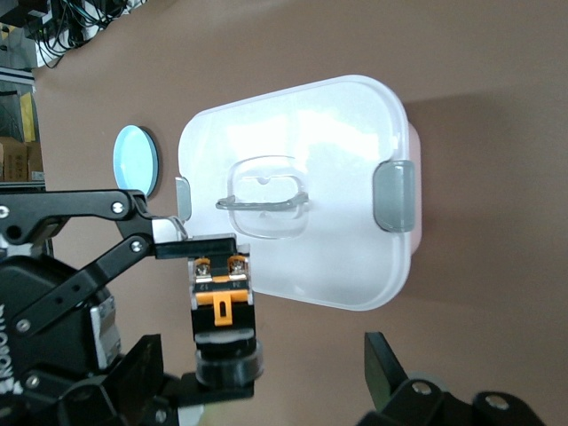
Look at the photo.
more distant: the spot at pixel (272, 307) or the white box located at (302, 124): The spot at pixel (272, 307).
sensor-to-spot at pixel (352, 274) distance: 34.8 centimetres.
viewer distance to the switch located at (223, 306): 19.4 centimetres.
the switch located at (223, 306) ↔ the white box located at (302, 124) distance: 23.2 centimetres.
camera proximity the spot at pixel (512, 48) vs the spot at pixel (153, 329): The spot at pixel (512, 48).
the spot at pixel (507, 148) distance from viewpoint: 38.5 centimetres.
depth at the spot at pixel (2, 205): 18.4 centimetres.
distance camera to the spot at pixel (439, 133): 42.7 centimetres.
